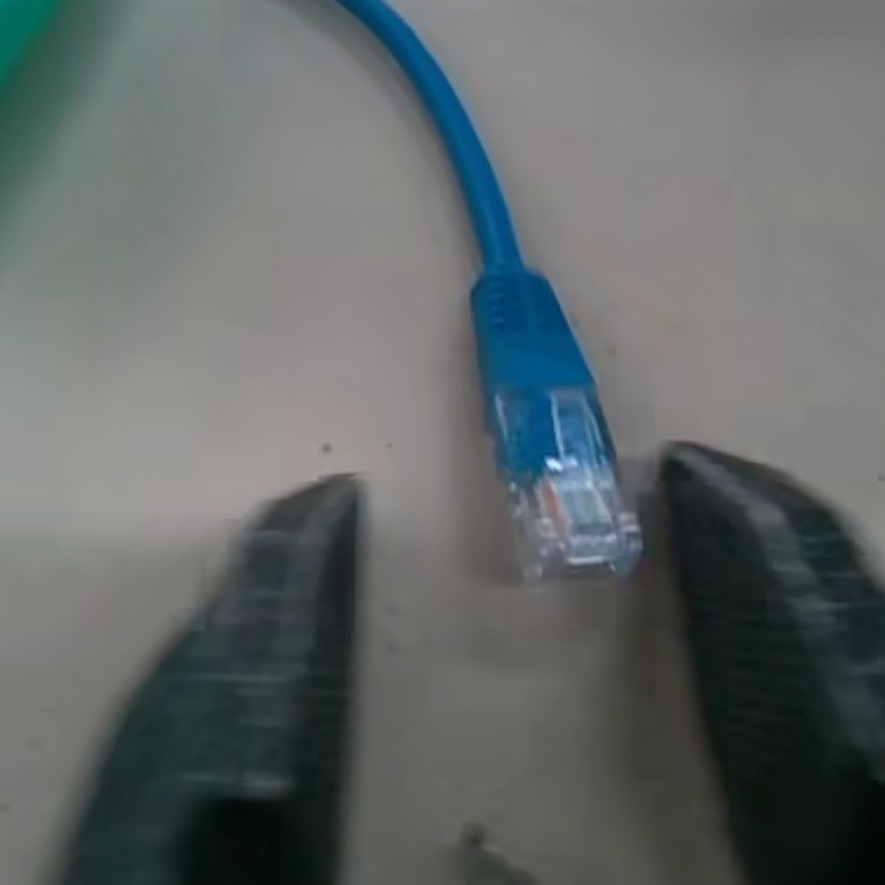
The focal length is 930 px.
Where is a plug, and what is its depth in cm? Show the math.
Position in the image: (577, 526)
Edge pixels: (493, 438), (602, 411)
Size in pixels = √((602 − 493)² + (438 − 411)²) = 112 px
True size ≈ 1.2 cm
Depth = focal length × true size / size in pixels = 930 × 1.2 / 112 = 10.0 cm
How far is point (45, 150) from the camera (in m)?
0.141
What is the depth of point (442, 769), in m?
0.091
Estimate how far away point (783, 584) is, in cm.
7.6
